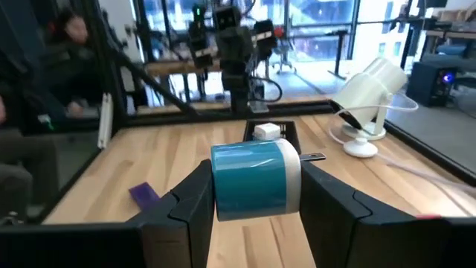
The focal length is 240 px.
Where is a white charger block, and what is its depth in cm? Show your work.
Location: (266, 130)
Opposite edges: (253, 132), (280, 130)
Size in the image = sqrt((280 - 253)^2 + (132 - 130)^2) = 27 px
True size ≈ 5.9 cm
Depth = focal length * true size / size in the image = 240 * 5.9 / 27 = 52.4 cm
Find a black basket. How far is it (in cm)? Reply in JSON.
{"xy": [286, 125], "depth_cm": 57.6}
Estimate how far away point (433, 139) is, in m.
2.109
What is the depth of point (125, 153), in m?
0.578
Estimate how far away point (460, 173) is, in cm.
43.6
